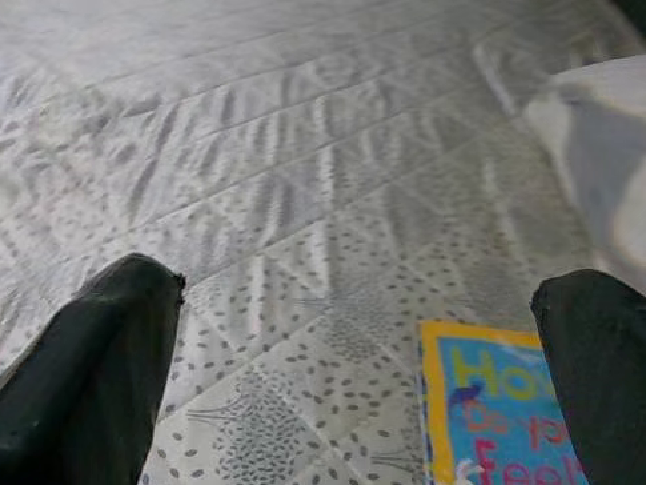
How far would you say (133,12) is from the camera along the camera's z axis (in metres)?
0.91

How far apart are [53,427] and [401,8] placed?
1.07 meters

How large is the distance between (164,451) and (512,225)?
433mm

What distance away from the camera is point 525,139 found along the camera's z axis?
0.75 metres

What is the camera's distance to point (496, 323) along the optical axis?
1.681 feet

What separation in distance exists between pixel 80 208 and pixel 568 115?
56.6 cm

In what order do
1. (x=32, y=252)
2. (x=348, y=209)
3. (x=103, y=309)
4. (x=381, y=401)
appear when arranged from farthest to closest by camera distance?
(x=348, y=209) → (x=32, y=252) → (x=381, y=401) → (x=103, y=309)

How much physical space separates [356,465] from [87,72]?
645 mm

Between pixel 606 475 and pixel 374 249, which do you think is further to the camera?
pixel 374 249

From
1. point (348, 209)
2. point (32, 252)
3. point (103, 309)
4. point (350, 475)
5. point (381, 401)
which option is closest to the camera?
point (103, 309)

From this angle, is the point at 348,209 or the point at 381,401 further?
the point at 348,209

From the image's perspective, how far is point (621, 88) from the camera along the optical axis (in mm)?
612

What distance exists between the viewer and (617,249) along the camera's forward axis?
0.51m

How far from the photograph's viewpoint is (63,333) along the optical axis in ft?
0.22

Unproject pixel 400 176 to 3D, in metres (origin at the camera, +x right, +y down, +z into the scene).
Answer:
(0.092, -0.078, 0.655)

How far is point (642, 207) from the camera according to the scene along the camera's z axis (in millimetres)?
500

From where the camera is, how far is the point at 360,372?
0.46 meters

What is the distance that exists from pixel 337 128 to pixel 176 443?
0.45m

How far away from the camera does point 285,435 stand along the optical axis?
411 millimetres

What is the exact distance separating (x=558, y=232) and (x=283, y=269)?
31.9cm

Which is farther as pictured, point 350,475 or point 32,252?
point 32,252

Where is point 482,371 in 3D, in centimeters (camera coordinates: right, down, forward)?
(13.7, 11.1, 46.6)

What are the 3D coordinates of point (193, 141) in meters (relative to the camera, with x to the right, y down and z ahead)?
(-0.158, -0.122, 0.665)
